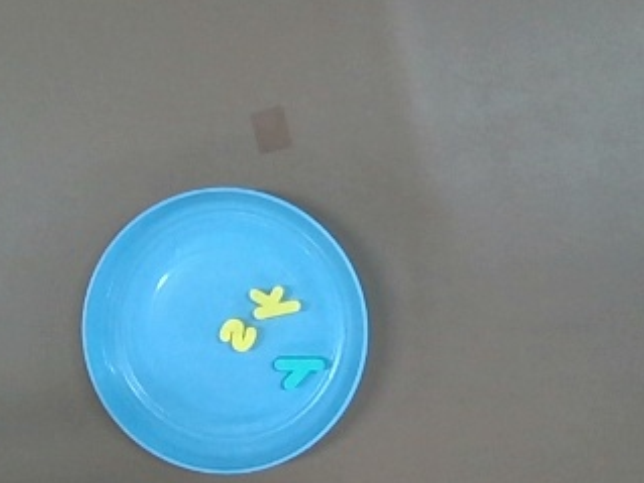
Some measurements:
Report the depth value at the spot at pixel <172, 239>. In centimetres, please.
54.9 cm.
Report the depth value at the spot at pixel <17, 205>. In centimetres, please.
56.2 cm.
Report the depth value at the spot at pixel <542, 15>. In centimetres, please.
55.1 cm.
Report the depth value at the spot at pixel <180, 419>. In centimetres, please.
55.2 cm.
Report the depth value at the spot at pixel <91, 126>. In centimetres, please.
56.0 cm.
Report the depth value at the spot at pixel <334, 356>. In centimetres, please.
54.7 cm.
